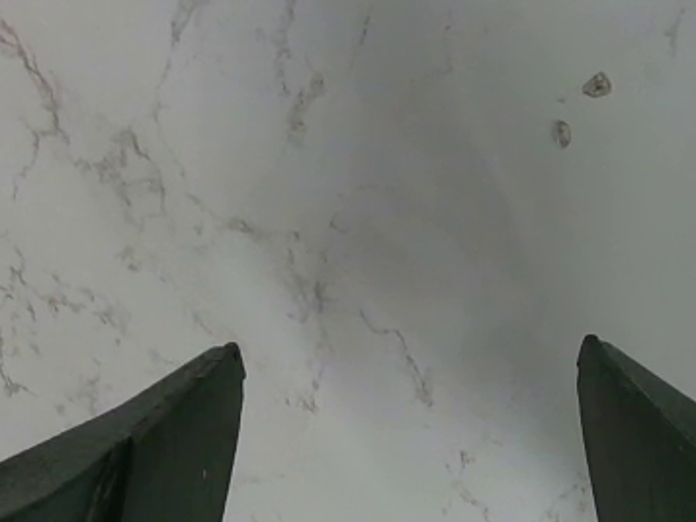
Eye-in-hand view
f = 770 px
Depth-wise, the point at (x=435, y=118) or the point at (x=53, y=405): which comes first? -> That's the point at (x=435, y=118).
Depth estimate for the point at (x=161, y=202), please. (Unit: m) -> The camera is 0.194m from the point at (x=161, y=202).
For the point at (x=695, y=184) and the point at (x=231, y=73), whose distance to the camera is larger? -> The point at (x=231, y=73) is farther.
